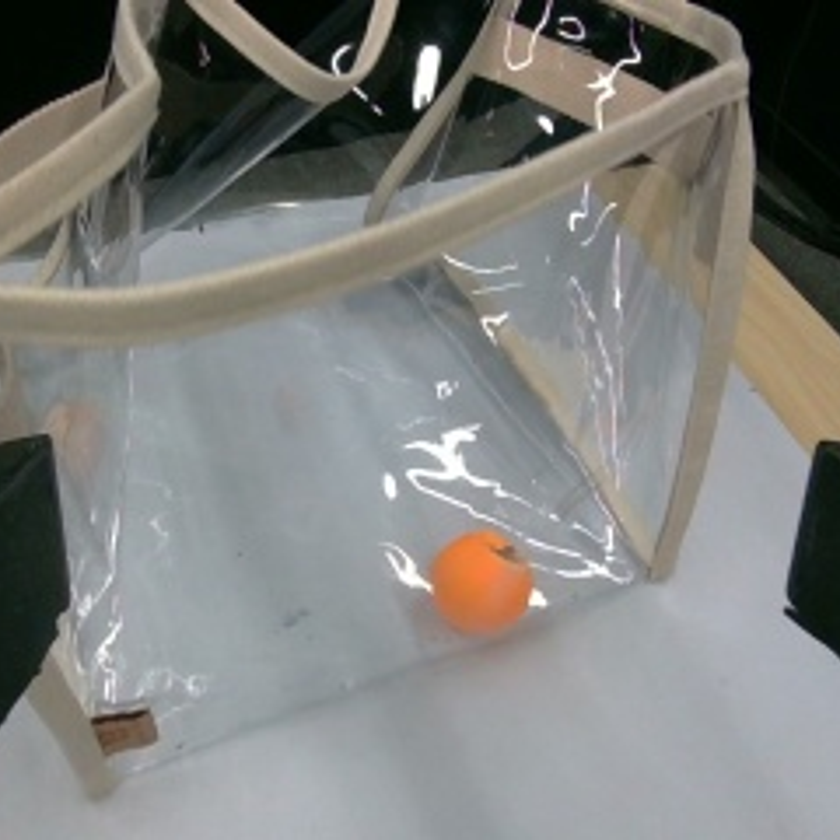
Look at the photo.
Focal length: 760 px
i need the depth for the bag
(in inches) 15.4 in
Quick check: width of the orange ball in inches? 1.5 in
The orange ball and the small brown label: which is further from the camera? The orange ball
